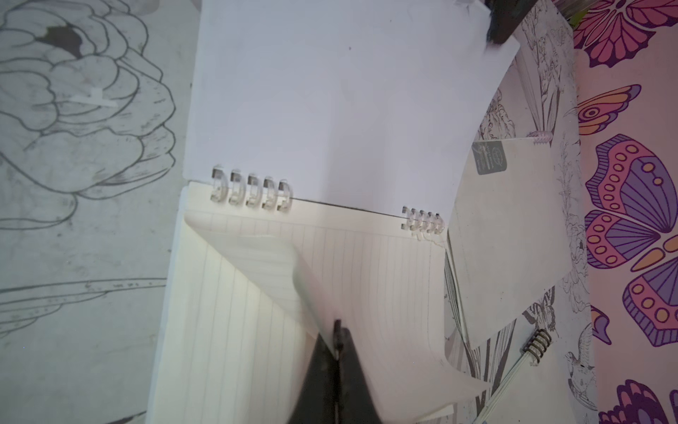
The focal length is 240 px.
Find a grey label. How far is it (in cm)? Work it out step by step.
Position in the image: (488, 151)
Opposite edges: (486, 141), (492, 173)
Apparent size = √((492 − 486)² + (173 − 141)²) = 33 px
Actual size ≈ 3.5 cm
Distance from the camera = focal length × actual size / apparent size = 240 × 3.5 / 33 = 25.5 cm
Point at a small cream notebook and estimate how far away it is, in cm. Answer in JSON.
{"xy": [363, 271], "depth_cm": 17.7}
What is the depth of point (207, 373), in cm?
12.8
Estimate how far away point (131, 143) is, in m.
0.125
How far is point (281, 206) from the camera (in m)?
0.153
